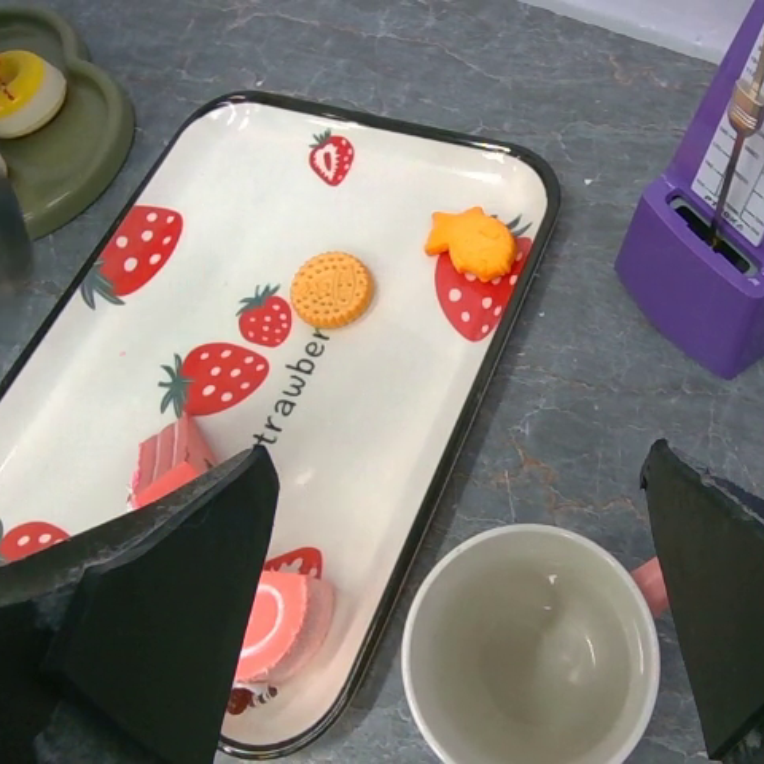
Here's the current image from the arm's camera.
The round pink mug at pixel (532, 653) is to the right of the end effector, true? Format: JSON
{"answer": true}
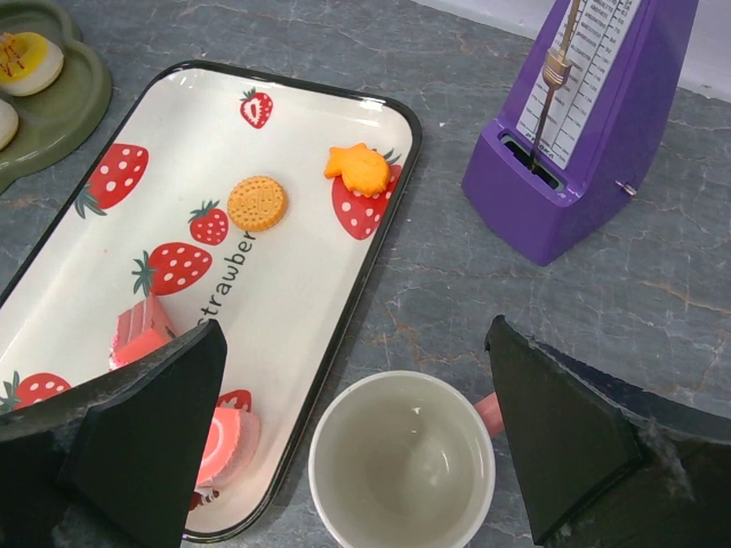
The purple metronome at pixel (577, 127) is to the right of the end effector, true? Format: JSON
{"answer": true}
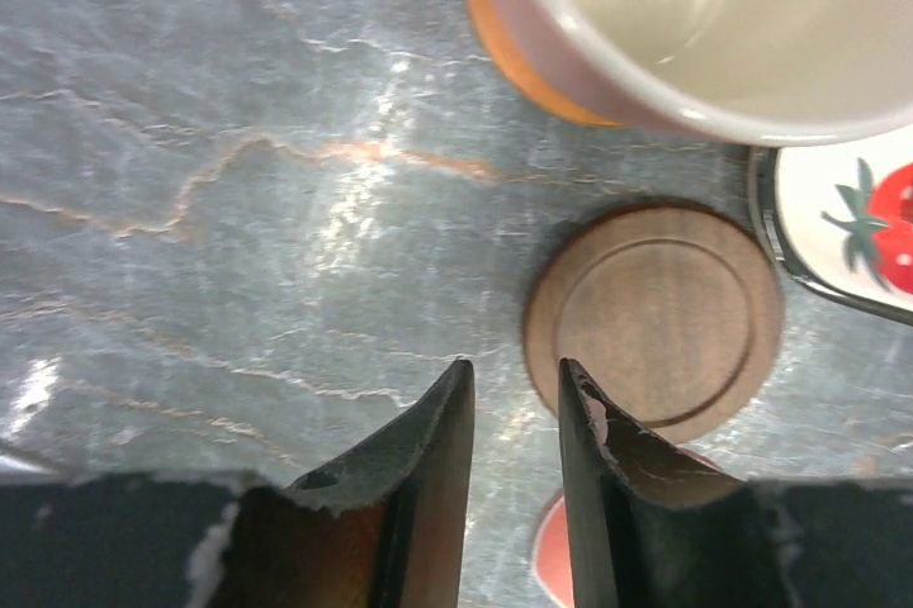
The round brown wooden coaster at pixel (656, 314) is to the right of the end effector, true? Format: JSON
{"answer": true}
